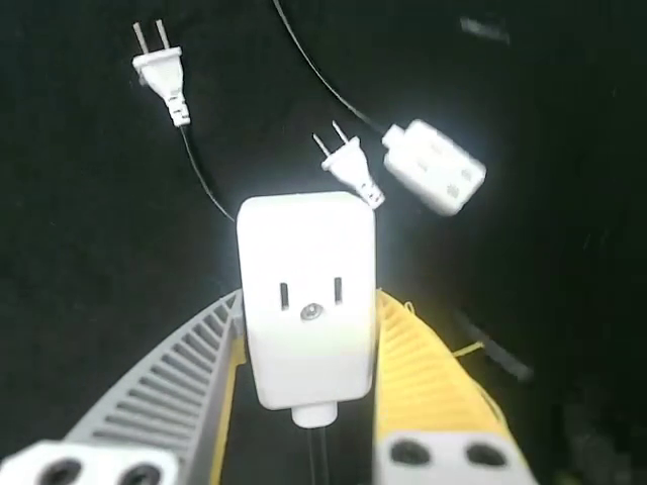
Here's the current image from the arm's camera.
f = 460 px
distance camera the spot at pixel 443,54
(in millimetres) 256 mm
Quick one: depth of the spot at pixel 409,98, in millimetres? 257 mm
distance from camera to the spot at pixel 616,68, in millimetres? 261 mm
Estimate the distance from the camera to the spot at pixel 97,250. (in millimetres) 260 mm
Report the depth value at the spot at pixel 267,83. (in millimetres) 255 mm
